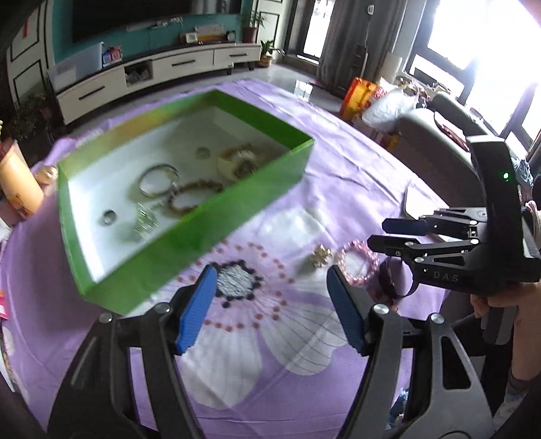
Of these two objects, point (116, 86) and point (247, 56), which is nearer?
point (116, 86)

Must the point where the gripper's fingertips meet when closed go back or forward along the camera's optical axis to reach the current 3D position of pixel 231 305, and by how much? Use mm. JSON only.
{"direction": "forward", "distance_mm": 48}

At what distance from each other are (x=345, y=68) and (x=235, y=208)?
7.571 feet

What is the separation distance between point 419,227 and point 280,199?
172mm

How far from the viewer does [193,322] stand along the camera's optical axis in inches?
3.01

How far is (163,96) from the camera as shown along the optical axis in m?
1.336

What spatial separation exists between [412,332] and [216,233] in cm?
17.5

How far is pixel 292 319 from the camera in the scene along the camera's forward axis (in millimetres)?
178

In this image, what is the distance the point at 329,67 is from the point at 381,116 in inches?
51.23

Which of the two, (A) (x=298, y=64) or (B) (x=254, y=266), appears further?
(A) (x=298, y=64)

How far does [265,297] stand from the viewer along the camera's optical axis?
188mm

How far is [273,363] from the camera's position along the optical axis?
0.150 m

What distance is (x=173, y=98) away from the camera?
0.420 m

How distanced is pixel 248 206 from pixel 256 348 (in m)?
0.140

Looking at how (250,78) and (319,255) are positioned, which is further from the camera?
(250,78)

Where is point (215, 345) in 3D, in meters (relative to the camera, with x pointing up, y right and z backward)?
(-0.117, -0.049, -0.153)

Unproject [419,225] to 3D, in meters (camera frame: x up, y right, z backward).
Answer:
(-0.012, 0.157, -0.178)

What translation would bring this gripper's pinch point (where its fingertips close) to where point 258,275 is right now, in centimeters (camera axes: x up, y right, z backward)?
(-2.6, -1.2, -6.9)

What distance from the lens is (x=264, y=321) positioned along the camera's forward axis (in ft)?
0.572

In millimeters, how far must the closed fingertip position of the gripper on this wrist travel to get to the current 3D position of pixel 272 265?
80

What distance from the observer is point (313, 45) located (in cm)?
212.9

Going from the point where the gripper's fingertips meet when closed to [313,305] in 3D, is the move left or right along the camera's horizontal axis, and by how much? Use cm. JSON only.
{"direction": "right", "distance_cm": 4.3}

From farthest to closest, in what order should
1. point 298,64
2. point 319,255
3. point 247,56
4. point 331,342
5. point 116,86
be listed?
1. point 298,64
2. point 247,56
3. point 116,86
4. point 319,255
5. point 331,342

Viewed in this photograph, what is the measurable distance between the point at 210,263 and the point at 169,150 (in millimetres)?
201

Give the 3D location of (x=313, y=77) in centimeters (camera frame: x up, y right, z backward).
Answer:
(169.2, 52.7, -213.3)

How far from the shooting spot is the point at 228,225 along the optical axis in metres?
0.203

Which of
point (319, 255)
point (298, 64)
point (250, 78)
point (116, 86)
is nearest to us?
point (319, 255)
